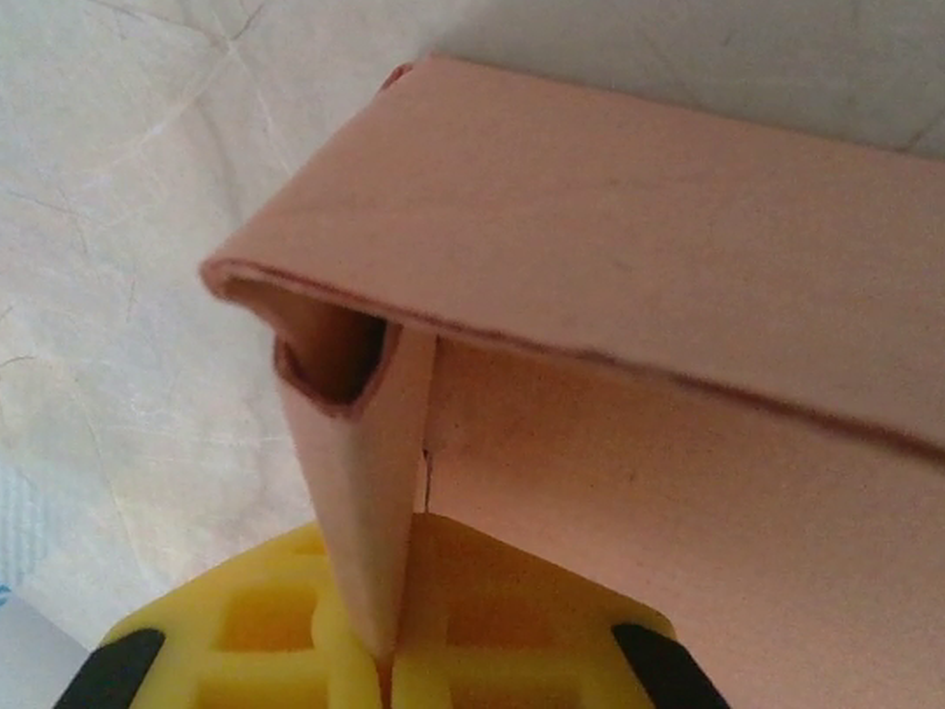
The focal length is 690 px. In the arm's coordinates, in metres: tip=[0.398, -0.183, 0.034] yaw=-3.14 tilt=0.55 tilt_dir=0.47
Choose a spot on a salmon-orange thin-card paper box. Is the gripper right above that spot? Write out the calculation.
Salmon-orange thin-card paper box: at (653, 328)
Spot straight below the gripper: (442, 454)
Gap right in the picture ≈ 0.023 m
Gap up in the picture ≈ 0.057 m
Picture right, in the arm's axes = (cos(yaw), sin(yaw)) = (cos(-3.14), sin(-3.14)) = (-1.000, -0.002)
Picture up, in the arm's axes = (-sin(yaw), cos(yaw)) = (0.002, -1.000)
Move = gap right × picture right + gap up × picture up = 0.023 × (-1.000, -0.002) + 0.057 × (0.002, -1.000) = (-0.023, -0.057) m
New position = tip + move = (0.398, -0.183) + (-0.023, -0.057) = (0.375, -0.240) m
Length of the move = √((-0.023)² + (-0.057)²) = 0.061 m
Lined up (within 0.02 m)? 0.061 ≥ 0.02, so no
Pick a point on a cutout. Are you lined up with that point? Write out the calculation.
Cutout: at (272, 617)
Spot straight below the gripper: (442, 454)
Gap right in the picture ≈ -0.003 m
Gap up in the picture ≈ 0.016 m (as if seen from straight overhead; perspective puts the point's pixel below the landing spot)
Picture right, in the arm's axes = (cos(yaw), sin(yaw)) = (cos(-3.14), sin(-3.14)) = (-1.000, -0.002)
Picture up, in the arm's axes = (-sin(yaw), cos(yaw)) = (0.002, -1.000)
Move = gap right × picture right + gap up × picture up = -0.003 × (-1.000, -0.002) + 0.016 × (0.002, -1.000) = (0.003, -0.016) m
New position = tip + move = (0.398, -0.183) + (0.003, -0.016) = (0.401, -0.199) m
Length of the move = √(0.003² + (-0.016)²) = 0.016 m
Lined up (within 0.02 m)? 0.016 < 0.02, so yes
